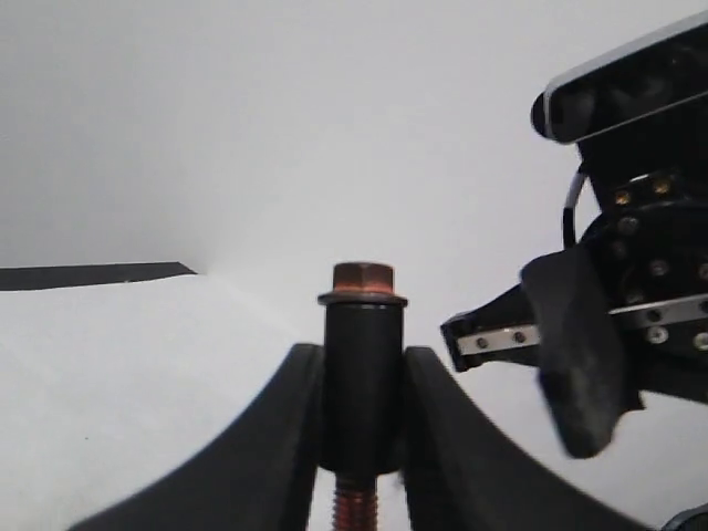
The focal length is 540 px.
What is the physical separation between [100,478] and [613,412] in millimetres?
368

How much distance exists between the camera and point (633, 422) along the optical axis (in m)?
0.642

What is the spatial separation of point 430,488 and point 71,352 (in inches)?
20.64

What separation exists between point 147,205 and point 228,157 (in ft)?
0.577

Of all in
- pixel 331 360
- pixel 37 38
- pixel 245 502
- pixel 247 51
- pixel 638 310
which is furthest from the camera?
pixel 37 38

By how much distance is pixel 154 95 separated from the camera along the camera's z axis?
0.877 metres

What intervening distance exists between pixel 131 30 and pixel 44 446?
69.6 centimetres

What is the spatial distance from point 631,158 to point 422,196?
54.1cm

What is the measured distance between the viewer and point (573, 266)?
17.1 cm

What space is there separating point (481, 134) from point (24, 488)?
0.580m

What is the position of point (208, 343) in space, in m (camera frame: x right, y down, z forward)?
(-0.178, 0.123, 0.665)

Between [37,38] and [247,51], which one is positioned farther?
[37,38]

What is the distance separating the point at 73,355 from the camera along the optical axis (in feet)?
1.701

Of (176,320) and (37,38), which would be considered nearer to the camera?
(176,320)

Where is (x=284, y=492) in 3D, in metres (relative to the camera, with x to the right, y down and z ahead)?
(-0.009, 0.032, 0.070)

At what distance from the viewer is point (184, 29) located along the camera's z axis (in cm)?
84.4

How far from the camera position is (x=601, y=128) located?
0.197 m

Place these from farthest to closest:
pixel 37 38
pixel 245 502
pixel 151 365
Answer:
pixel 37 38, pixel 151 365, pixel 245 502

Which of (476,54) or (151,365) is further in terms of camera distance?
(476,54)

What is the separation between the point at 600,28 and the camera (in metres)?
0.632

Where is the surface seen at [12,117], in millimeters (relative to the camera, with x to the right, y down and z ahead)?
(-611, -222, 985)

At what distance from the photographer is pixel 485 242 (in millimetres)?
702

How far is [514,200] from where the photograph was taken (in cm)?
68.1
